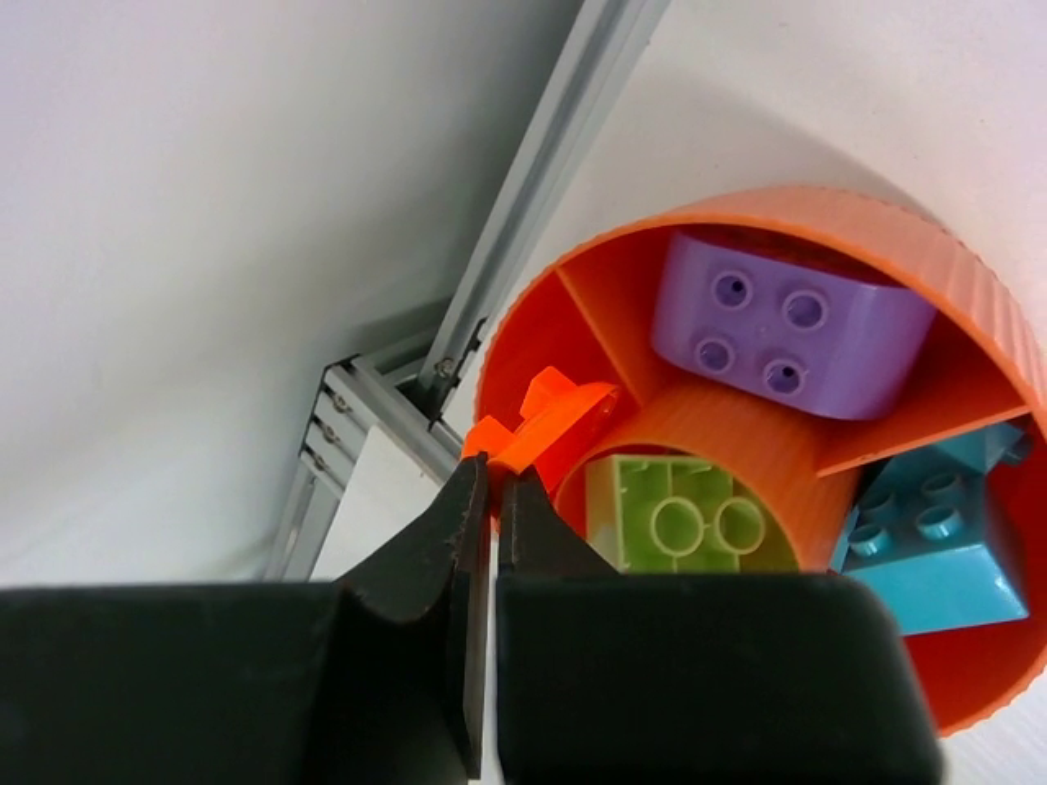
Prompt: open gripper how much for the purple lego at <820, 342>? Roughly is fine.
Response: Roughly 3cm.

Prompt: Determine the length of the purple lego at <820, 342>. Roughly is fine.
Response: Roughly 6cm.

